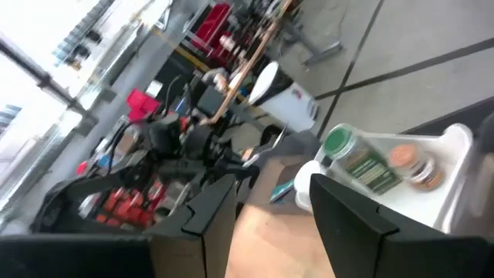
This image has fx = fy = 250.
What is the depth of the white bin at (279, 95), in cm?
232.0
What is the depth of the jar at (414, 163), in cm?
27.6
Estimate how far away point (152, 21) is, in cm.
411.0
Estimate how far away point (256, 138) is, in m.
3.241
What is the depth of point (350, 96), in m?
2.110
